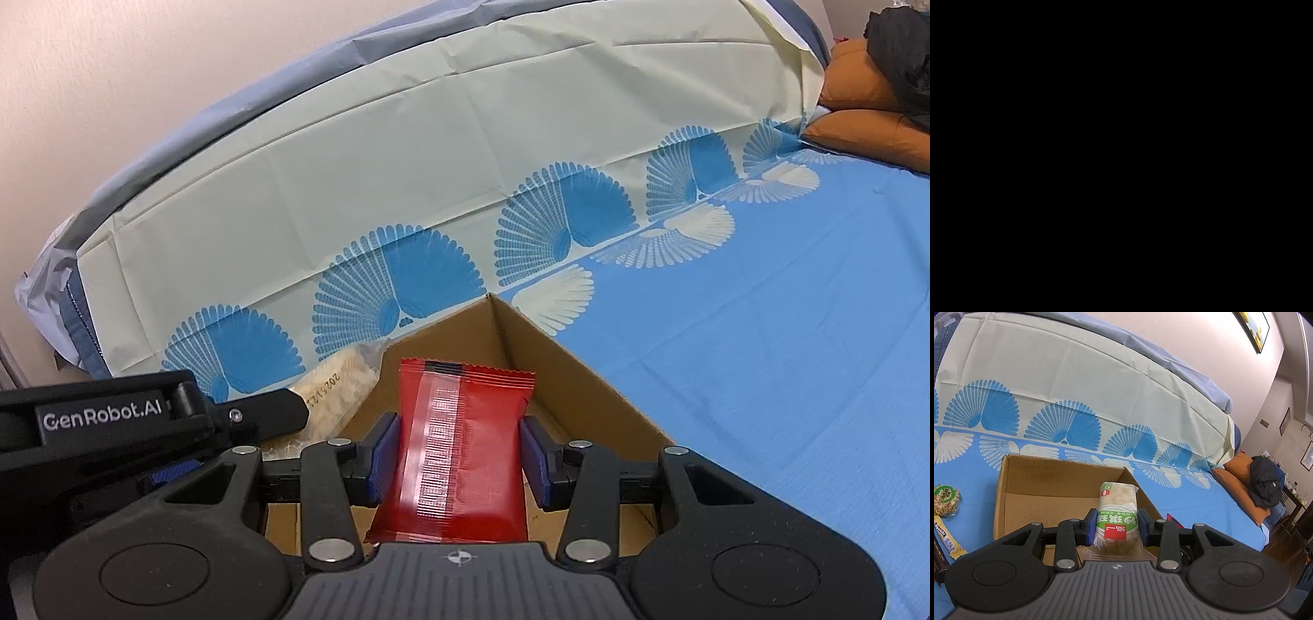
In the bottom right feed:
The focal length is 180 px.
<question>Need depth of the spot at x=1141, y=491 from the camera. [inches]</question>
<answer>15.0 inches.</answer>
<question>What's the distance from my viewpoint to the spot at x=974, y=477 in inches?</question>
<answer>13.3 inches.</answer>
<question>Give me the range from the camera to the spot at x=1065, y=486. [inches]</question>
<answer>15.3 inches.</answer>
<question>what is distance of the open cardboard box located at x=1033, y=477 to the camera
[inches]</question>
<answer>13.2 inches.</answer>
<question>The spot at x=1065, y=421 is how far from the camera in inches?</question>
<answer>22.2 inches.</answer>
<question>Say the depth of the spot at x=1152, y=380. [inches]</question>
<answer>25.5 inches.</answer>
